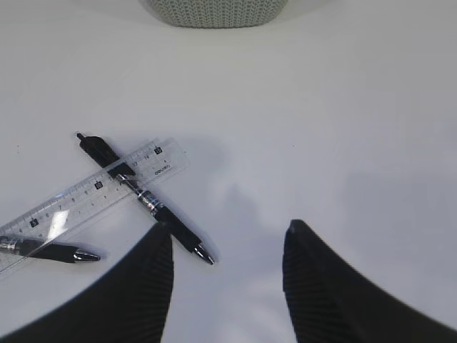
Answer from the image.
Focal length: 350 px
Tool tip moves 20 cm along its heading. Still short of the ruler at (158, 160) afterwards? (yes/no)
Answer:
no
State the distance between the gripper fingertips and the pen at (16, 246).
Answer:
19.3 cm
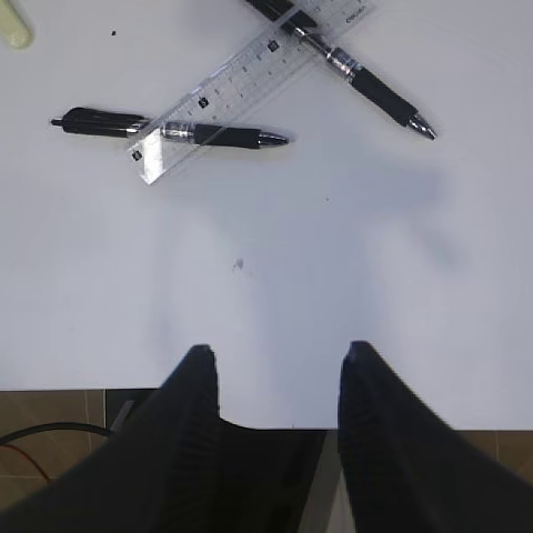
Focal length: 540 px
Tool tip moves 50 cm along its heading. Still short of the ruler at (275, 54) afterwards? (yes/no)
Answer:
no
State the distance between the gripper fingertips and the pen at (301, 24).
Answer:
22.8 cm
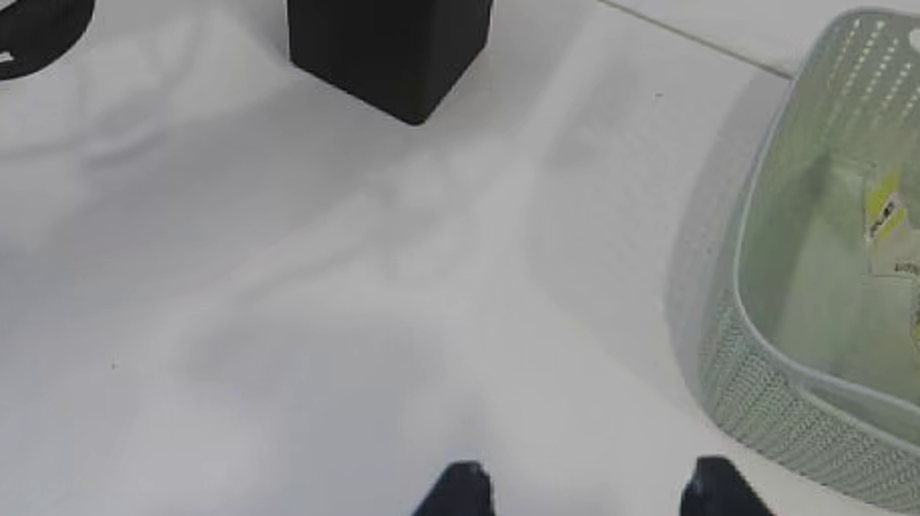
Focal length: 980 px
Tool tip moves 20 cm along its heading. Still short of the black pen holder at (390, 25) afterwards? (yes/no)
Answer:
yes
